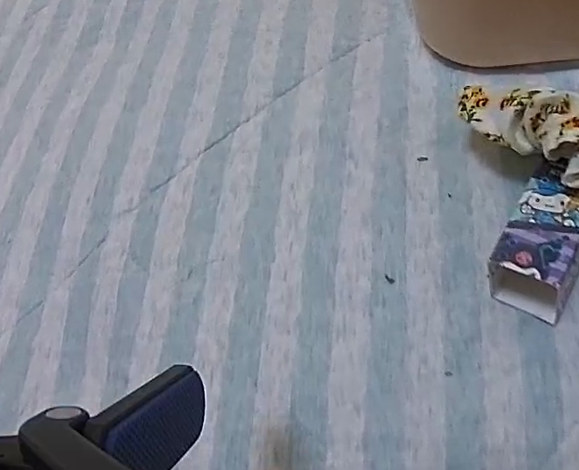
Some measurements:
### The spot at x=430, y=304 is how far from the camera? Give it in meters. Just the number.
0.211

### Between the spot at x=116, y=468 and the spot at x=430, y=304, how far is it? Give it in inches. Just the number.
5.7

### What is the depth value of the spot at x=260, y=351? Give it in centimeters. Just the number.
21.5

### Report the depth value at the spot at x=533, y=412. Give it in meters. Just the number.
0.184

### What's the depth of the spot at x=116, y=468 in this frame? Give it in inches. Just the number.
3.3

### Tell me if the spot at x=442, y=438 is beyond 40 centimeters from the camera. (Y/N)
N

